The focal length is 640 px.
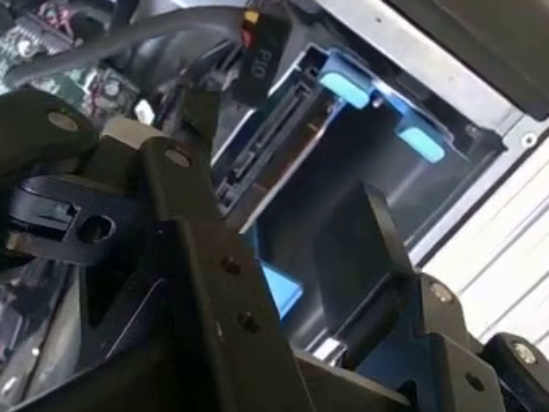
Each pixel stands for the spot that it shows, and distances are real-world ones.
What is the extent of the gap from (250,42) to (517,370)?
91 millimetres

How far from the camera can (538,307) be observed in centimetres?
44.5

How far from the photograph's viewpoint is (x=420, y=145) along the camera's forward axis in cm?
20.5

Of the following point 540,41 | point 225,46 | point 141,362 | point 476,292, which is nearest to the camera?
point 141,362

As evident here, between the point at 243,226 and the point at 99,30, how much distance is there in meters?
0.157

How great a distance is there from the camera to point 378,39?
178 millimetres

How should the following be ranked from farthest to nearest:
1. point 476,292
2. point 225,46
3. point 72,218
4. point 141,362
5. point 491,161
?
point 476,292 > point 225,46 > point 491,161 > point 72,218 > point 141,362

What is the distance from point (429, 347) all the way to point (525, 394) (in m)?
0.021

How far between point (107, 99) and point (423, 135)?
0.190 metres

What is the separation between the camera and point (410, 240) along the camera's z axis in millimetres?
220

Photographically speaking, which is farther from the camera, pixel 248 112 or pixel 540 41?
pixel 248 112

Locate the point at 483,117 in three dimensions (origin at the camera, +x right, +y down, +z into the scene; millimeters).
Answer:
(62, -26, 193)

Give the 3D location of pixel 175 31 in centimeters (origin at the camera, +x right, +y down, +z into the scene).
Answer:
(-2.4, -4.3, 15.7)

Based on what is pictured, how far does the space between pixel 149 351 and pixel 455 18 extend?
0.446ft

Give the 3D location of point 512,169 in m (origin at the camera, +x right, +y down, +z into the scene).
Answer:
(0.074, -0.011, 0.202)

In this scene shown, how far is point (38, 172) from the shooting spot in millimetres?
97

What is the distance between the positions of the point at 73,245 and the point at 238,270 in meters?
0.031

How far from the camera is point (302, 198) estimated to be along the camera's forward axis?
1.000 ft

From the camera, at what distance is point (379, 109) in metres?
0.295

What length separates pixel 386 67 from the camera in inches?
7.82

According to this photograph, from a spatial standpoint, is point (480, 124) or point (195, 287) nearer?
point (195, 287)

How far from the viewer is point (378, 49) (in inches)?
7.08

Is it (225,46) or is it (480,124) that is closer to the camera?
(480,124)
